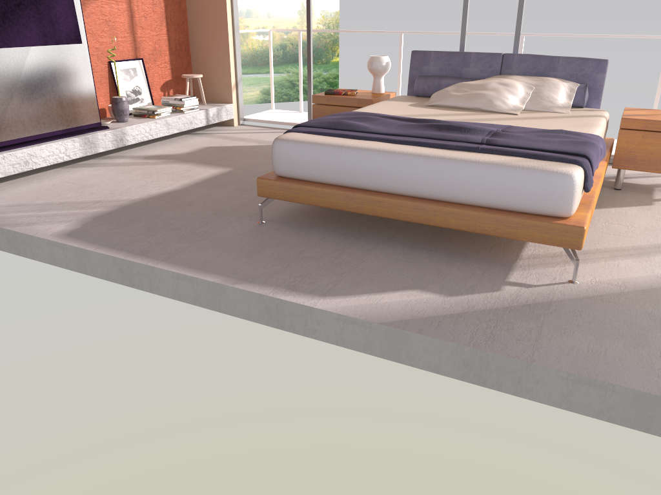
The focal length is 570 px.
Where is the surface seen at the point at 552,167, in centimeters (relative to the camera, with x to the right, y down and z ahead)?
(113, -40, 290)

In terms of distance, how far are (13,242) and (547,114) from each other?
3872 millimetres

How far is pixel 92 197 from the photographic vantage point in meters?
4.29

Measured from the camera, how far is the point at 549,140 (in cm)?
331

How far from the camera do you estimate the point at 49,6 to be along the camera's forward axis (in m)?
4.71

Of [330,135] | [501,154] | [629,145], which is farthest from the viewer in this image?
[629,145]

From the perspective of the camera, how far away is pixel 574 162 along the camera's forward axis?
2.97 meters

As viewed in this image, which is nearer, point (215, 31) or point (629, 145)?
point (629, 145)

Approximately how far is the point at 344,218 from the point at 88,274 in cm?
164

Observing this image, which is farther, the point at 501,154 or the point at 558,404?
the point at 501,154

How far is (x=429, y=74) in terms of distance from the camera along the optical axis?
5274 millimetres

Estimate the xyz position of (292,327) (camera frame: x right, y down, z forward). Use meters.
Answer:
(-0.19, 0.39, 2.81)

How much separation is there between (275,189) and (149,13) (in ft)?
12.2

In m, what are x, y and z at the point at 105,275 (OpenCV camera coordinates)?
(-1.32, 0.16, 3.36)

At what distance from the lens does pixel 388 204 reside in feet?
10.8

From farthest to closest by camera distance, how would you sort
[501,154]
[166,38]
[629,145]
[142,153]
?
1. [166,38]
2. [142,153]
3. [629,145]
4. [501,154]

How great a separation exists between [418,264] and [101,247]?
6.10 ft

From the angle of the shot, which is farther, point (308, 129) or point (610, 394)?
point (308, 129)

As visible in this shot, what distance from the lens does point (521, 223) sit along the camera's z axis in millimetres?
2970

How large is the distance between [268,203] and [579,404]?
223 centimetres

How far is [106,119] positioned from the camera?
19.1 feet

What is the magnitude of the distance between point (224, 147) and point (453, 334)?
4.02 m

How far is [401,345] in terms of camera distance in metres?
2.54
